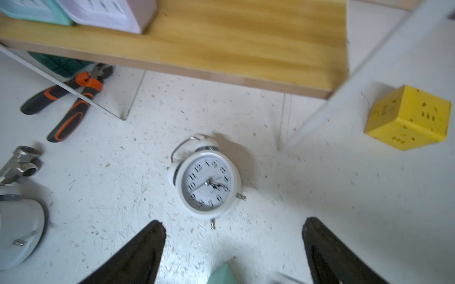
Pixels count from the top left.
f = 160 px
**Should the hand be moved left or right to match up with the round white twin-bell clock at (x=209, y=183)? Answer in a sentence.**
With respect to the fingers, the round white twin-bell clock at (x=209, y=183) is located on the left.

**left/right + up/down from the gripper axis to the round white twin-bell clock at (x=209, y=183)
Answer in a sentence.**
In the tool frame, pointing the fingers straight at the round white twin-bell clock at (x=209, y=183) calls for a shift of 0.030 m to the left and 0.053 m down.

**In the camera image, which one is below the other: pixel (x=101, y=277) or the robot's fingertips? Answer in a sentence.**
Pixel (x=101, y=277) appears below the robot's fingertips in the camera image.

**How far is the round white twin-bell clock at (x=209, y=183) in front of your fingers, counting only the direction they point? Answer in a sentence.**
The fingertips would draw even with the round white twin-bell clock at (x=209, y=183) after a forward move of 0.100 m.

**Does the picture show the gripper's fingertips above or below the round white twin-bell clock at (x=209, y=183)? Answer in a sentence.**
In the picture, the gripper's fingertips are below the round white twin-bell clock at (x=209, y=183).

